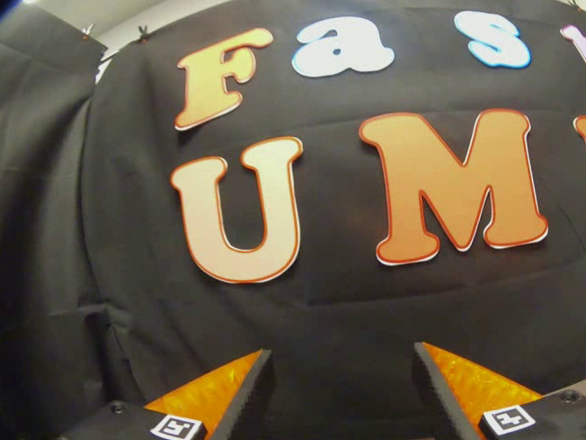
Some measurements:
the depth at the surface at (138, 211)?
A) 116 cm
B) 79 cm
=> B
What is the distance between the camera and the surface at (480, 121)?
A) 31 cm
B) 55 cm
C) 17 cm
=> B
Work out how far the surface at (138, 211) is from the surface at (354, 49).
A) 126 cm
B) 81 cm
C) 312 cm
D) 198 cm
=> B
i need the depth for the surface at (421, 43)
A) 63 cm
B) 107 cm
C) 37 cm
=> A
